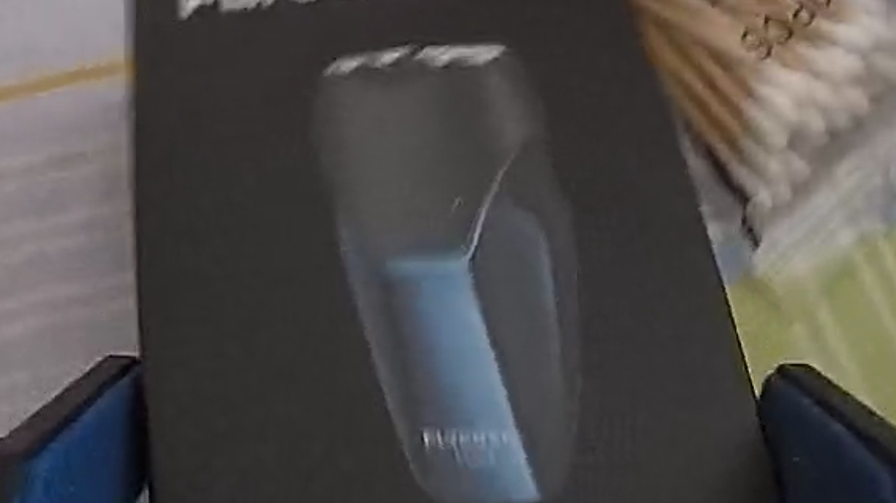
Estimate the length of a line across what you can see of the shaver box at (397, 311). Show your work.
True size ≈ 6.6 cm
Edges: (141, 337), (720, 280)
Size in pixels = √((720 − 141)² + (337 − 280)²) = 582 px
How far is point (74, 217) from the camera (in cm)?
20.1
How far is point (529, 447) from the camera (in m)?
0.12
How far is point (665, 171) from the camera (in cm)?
13.9
